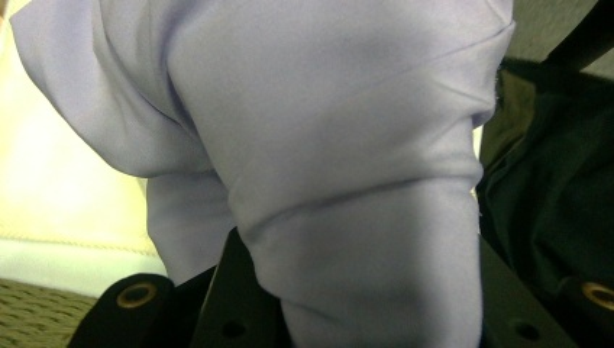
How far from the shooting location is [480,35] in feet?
0.203

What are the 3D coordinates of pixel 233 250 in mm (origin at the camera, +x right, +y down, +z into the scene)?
(-18, 19, 79)

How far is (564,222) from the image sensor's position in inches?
12.65

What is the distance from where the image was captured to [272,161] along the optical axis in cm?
6.5

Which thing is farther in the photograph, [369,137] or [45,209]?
[45,209]

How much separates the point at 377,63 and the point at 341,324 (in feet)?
0.164

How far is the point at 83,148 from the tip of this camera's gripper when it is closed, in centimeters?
30.7

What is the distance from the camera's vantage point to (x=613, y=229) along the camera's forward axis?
315mm

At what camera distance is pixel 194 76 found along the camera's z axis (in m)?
0.070

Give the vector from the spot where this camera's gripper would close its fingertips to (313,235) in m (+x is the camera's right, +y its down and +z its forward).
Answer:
(-0.009, 0.006, -0.050)

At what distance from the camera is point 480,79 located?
0.062m

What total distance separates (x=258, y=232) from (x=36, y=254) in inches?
14.02

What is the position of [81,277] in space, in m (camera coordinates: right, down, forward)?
(-0.218, 0.101, 0.302)

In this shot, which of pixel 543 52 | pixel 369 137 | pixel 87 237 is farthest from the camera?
pixel 543 52

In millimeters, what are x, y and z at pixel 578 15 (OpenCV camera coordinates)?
(790, -458, 901)

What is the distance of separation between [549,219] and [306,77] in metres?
0.368

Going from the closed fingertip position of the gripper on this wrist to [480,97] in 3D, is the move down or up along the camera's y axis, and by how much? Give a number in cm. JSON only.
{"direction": "up", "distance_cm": 2.2}

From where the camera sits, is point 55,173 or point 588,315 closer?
point 588,315

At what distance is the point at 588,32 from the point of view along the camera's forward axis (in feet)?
1.399

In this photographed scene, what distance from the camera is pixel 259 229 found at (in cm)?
6.8

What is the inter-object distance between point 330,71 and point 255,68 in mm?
15

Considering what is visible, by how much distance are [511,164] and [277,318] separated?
386 millimetres

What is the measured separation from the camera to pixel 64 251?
0.306 m

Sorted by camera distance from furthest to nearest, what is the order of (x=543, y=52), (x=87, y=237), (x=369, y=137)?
(x=543, y=52) → (x=87, y=237) → (x=369, y=137)

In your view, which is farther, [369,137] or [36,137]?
[36,137]

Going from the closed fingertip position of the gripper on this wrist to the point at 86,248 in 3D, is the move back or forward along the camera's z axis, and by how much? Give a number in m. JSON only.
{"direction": "forward", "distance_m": 0.192}
